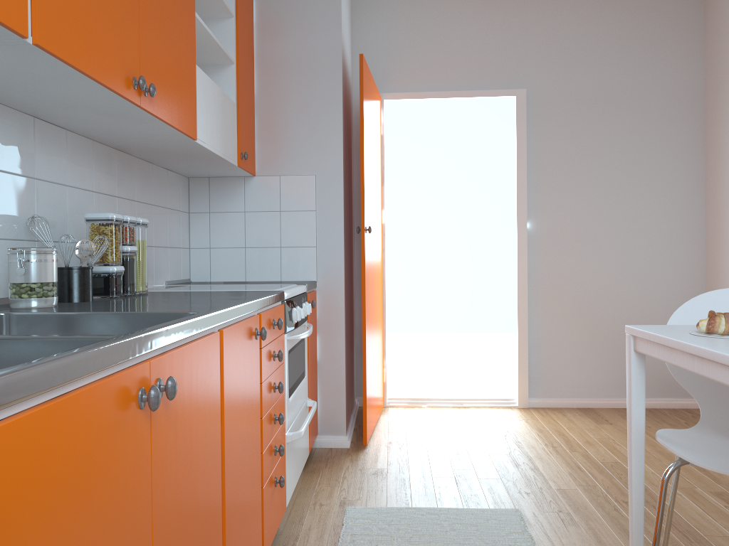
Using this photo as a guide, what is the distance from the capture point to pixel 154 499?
103cm

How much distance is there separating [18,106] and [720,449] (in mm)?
2145

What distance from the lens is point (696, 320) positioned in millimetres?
2055

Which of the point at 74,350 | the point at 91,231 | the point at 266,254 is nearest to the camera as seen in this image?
the point at 74,350

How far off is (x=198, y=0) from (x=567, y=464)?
105 inches

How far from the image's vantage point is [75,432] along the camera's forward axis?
776 mm

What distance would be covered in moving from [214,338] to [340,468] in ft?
5.78

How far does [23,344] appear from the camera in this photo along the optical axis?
1.02 m

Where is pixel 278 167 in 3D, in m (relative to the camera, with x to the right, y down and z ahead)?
(-0.35, -0.51, 3.28)

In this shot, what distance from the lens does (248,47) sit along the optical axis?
315cm

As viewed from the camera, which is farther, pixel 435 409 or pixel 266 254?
pixel 435 409

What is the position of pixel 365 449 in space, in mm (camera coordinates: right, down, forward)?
(102, 939, 3219)

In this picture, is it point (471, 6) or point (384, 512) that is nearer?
point (384, 512)

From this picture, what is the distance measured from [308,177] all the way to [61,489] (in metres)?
2.63

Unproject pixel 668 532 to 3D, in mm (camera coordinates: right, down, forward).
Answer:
(1039, 861, 2032)

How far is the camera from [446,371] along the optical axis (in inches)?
450

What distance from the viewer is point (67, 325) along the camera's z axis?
1.41m

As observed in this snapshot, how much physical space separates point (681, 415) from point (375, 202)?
227 cm

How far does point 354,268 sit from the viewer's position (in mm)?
4176

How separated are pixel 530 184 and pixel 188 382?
10.9 ft

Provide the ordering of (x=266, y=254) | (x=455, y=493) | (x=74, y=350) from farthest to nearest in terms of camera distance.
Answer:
(x=266, y=254), (x=455, y=493), (x=74, y=350)

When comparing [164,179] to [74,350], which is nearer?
[74,350]

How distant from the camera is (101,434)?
843 millimetres
